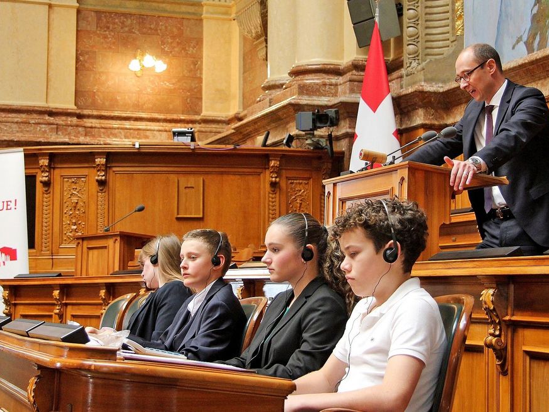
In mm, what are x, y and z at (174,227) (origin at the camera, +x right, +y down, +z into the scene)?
(-1153, 247, 9287)

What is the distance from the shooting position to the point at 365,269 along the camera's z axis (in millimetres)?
2246

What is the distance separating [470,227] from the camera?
608cm

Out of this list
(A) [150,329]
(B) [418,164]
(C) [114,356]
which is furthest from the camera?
(A) [150,329]

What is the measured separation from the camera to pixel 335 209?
417 centimetres

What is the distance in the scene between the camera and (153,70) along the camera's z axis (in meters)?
13.0

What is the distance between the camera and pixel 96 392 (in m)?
1.73

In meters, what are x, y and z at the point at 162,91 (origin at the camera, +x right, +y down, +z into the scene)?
(-1.80, -1.83, 12.97)

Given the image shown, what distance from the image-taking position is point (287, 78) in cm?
1006

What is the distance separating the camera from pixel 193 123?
12926mm

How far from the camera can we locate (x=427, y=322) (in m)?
2.08

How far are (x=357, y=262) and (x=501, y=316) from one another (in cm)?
80

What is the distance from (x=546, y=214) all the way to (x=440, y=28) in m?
5.19

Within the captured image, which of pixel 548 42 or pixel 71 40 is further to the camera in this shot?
pixel 71 40

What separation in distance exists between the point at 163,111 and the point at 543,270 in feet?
35.4

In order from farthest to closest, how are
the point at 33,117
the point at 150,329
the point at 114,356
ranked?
the point at 33,117, the point at 150,329, the point at 114,356

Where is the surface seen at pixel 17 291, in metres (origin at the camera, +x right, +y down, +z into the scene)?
(-2.31, 0.76, 7.23)

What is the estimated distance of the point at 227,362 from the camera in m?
2.90

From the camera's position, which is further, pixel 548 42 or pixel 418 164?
pixel 548 42

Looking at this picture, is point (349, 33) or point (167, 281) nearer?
point (167, 281)

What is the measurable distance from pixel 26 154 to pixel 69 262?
133cm

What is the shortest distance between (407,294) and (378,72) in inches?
238

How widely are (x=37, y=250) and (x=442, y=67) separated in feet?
16.4
